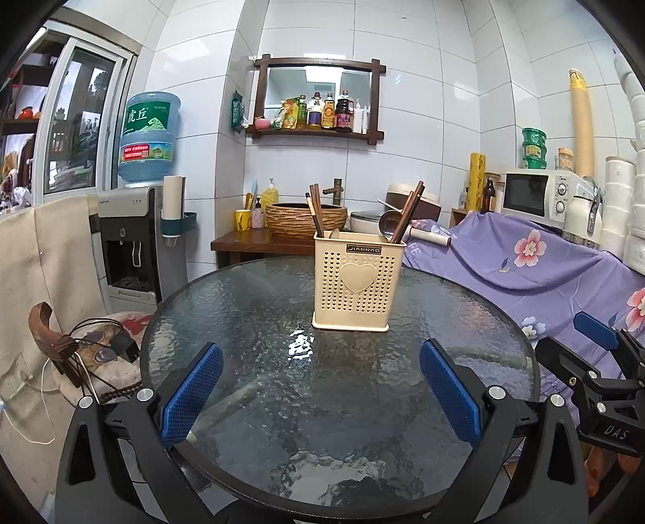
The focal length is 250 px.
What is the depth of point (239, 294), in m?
0.527
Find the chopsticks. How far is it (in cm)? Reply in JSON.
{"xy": [407, 215], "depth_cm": 38.7}
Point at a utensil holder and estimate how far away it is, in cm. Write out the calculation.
Pixel: (358, 279)
Edges: (315, 278), (395, 285)
Size in pixels = √((395 - 315)² + (285 - 278)²) = 80 px
Real size ≈ 13.0 cm
Depth = focal length · real size / size in pixels = 250 · 13.0 / 80 = 40.6 cm
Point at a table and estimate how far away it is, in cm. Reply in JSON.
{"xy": [363, 423], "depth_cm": 23.2}
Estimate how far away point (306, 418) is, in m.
0.235
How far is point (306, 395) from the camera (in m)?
0.270
